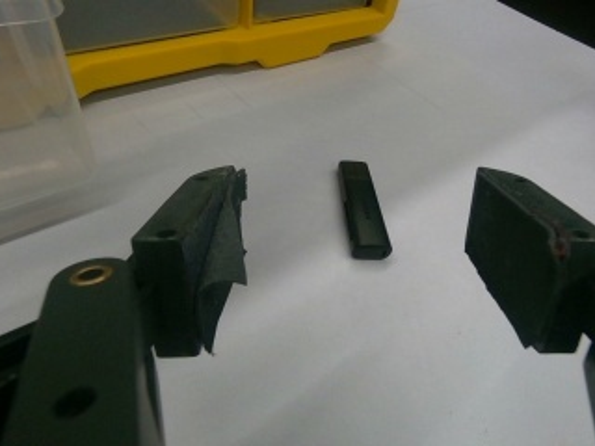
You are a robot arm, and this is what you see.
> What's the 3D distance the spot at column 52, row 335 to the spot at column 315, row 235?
5.3 inches
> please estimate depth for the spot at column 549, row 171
9.9 inches
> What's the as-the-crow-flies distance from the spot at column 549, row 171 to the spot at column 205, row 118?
8.7 inches
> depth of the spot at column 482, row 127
10.8 inches
